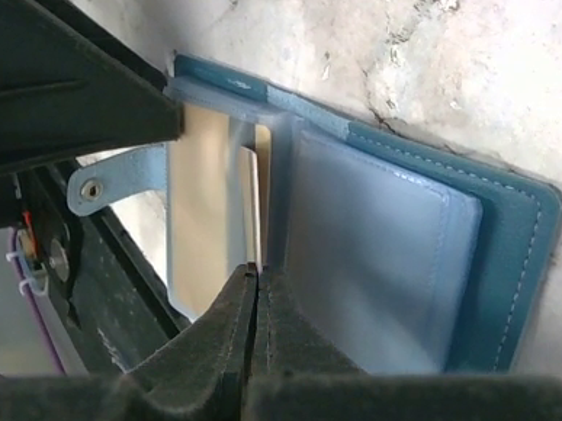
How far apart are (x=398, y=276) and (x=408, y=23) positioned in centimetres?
6.4

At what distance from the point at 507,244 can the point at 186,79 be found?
5.29 inches

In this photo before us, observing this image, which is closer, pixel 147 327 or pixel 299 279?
pixel 299 279

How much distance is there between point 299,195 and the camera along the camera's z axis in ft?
0.56

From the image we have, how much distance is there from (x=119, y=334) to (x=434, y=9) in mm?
288

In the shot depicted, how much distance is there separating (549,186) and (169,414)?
0.10 m

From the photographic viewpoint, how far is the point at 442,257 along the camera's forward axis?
0.13 meters

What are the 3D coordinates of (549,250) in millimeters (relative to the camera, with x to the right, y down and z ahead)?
(58, 9, 123)

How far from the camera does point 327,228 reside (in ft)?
0.54

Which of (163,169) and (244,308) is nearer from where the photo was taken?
(244,308)

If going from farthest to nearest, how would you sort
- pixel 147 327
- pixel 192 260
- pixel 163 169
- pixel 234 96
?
pixel 147 327 > pixel 163 169 > pixel 192 260 > pixel 234 96

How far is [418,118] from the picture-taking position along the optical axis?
145 mm

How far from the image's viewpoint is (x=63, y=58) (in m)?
0.18

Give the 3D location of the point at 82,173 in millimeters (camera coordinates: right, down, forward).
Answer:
(-80, -15, 230)

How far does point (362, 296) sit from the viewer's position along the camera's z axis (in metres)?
0.16

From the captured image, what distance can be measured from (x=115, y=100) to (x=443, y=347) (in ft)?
0.42

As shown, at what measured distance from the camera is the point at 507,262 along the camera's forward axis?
128 mm

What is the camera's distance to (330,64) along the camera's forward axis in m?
0.17

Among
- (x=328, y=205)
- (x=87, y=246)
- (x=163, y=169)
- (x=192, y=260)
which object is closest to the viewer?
(x=328, y=205)

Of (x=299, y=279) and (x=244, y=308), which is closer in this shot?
(x=244, y=308)

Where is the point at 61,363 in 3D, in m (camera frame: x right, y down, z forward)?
(-0.181, 0.126, 0.471)

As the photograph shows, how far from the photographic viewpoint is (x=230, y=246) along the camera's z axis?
0.20m

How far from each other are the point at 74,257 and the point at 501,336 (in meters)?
0.31
